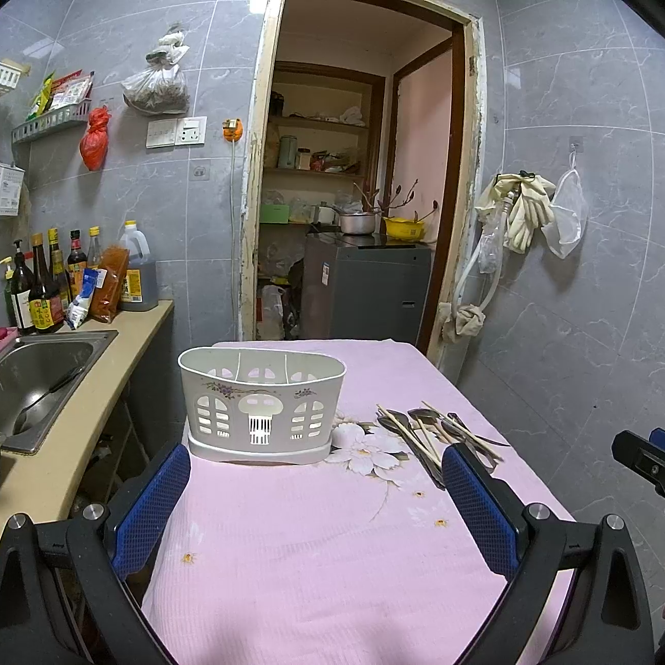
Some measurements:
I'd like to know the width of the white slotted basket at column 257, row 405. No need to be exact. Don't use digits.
One hundred seventy-three millimetres.
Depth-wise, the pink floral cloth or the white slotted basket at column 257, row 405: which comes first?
The pink floral cloth.
